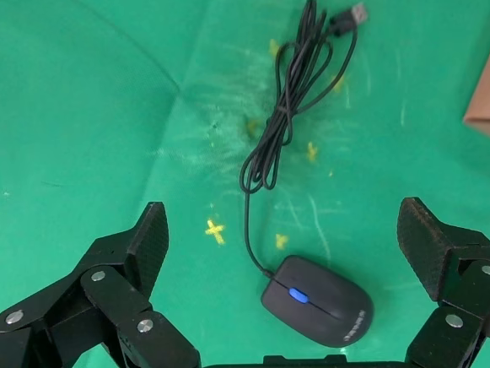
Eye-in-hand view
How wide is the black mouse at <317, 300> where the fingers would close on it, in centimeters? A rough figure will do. Something like 6 centimeters.
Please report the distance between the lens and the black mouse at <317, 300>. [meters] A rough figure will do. 0.29 meters or so.
